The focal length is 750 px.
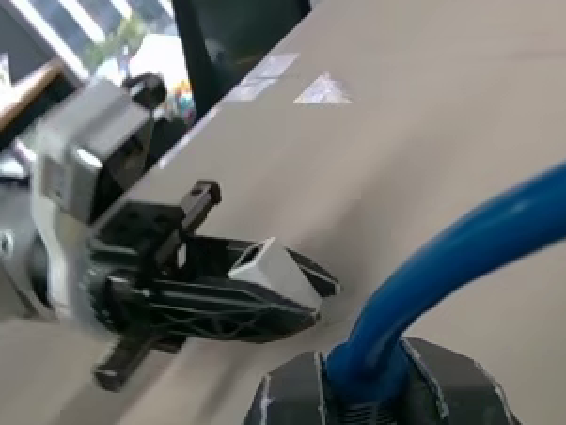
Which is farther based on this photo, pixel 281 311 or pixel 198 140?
pixel 198 140

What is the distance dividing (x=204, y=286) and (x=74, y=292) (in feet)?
0.200

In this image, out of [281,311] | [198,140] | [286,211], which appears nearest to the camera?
[281,311]

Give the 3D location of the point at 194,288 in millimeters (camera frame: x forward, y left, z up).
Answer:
(297, 35, -31)

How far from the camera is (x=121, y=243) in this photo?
30.7cm

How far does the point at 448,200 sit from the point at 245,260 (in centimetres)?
9.4

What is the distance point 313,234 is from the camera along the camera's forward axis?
378 mm

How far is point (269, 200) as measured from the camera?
445 mm

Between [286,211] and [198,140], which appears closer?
[286,211]

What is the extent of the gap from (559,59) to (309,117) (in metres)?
0.191

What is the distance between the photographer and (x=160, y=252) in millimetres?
309

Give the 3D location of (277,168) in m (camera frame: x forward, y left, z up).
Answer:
(0.477, 0.004, 0.027)

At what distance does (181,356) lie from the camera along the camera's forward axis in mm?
368

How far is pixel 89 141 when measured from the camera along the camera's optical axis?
0.285 meters

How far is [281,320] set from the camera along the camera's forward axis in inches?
11.54

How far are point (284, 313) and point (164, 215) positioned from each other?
71 millimetres

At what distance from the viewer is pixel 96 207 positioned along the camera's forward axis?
304 mm

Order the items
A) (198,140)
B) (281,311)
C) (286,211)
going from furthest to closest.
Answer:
(198,140) > (286,211) > (281,311)

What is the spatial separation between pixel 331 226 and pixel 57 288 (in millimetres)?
136

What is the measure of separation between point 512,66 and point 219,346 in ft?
0.668

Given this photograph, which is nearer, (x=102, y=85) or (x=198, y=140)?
(x=102, y=85)

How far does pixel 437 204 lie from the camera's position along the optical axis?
32.9 cm

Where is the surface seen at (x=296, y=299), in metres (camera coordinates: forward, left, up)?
(0.298, -0.005, -0.035)
